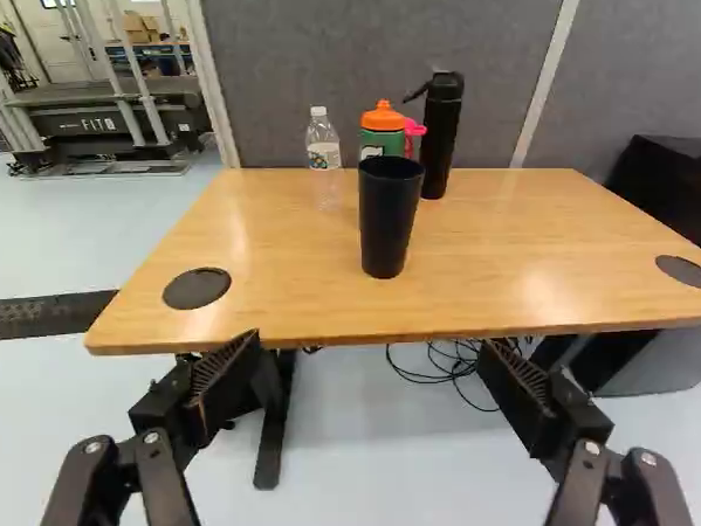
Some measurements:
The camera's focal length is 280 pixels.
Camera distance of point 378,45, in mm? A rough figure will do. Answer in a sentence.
Judging by eye, point 378,45 is 694mm from the camera.
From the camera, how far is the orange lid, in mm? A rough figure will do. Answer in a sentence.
The camera sees the orange lid at a depth of 434mm.
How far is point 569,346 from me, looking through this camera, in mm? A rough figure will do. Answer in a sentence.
Seen from the camera, point 569,346 lies at a depth of 728mm.
